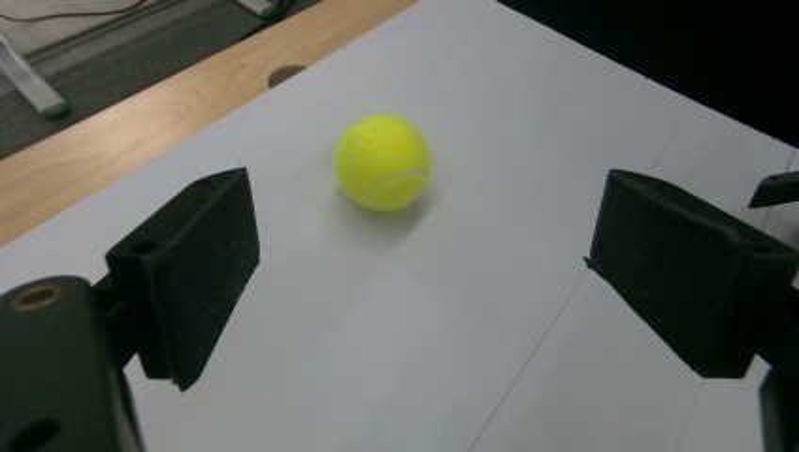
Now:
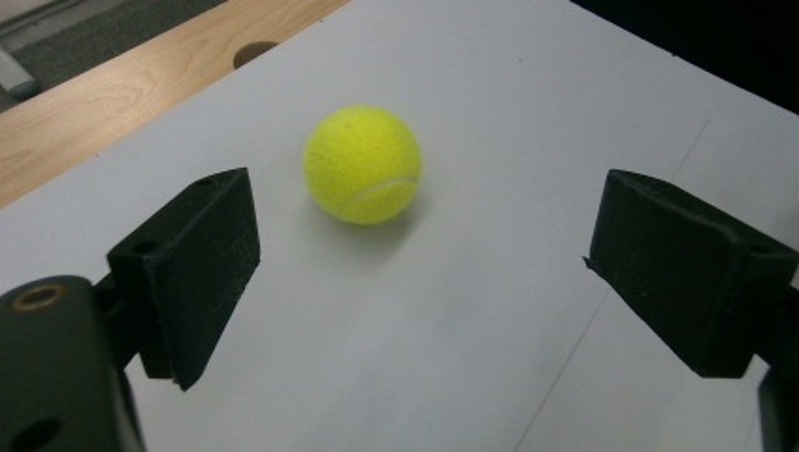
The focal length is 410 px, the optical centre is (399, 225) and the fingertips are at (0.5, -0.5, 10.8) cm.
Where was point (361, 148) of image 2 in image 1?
[383, 146]
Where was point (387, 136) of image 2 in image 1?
[404, 137]
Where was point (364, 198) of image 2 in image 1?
[384, 187]
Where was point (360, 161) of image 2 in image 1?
[383, 156]
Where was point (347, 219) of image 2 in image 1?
[369, 206]
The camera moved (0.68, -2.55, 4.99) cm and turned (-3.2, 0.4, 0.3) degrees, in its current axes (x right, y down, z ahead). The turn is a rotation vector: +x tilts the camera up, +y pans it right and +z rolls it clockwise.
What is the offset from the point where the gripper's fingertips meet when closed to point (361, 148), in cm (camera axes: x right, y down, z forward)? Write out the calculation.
Match in image 1: (383, 146)
Lens distortion: small
Without the rotation = (383, 146) rotated by (3.2, -0.4, -0.3) degrees = (379, 122)
Disparity in y = 122 - 148 = -26 px
Pixels from centre = 122 - 225 = -103 px
Depth = (focal length * move down - pixels from centre * move ahead) / disparity = (410 * (-2.55) - (-103) * 4.99) / (-26) = (-1045.5 - (-513.97)) / (-26) = -531.53 / (-26) = 20.4 cm
Right of the camera = (x - centre x) * depth / focal length = (361 - 399) * 20.4 / 410 = -1.9 cm
Down from the camera = (y - centre y) * depth / focal length = (148 - 225) * 20.4 / 410 = -3.8 cm
From the fingertips = (right, down, depth) - fingertips = (-1.9, -3.8, 20.4) - (0.5, -0.5, 10.8) = (-2.4, -3.3, 9.6) cm
Between the fingers? no
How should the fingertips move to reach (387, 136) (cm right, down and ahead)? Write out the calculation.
Match in image 1: (404, 137)
Lens distortion: small
Without the rotation = (404, 137) rotated by (3.2, -0.4, -0.3) degrees = (401, 113)
Disparity in y = 113 - 136 = -23 px
Pixels from centre = 113 - 225 = -112 px
Depth = (focal length * move down - pixels from centre * move ahead) / disparity = (410 * (-2.55) - (-112) * 4.99) / (-23) = (-1045.5 - (-558.88)) / (-23) = -486.62 / (-23) = 21.2 cm
Right of the camera = (x - centre x) * depth / focal length = (387 - 399) * 21.2 / 410 = -0.6 cm
Down from the camera = (y - centre y) * depth / focal length = (136 - 225) * 21.2 / 410 = -4.6 cm
From the fingertips = (right, down, depth) - fingertips = (-0.6, -4.6, 21.2) - (0.5, -0.5, 10.8) = (-1.1, -4.1, 10.4) cm
Between the fingers? no
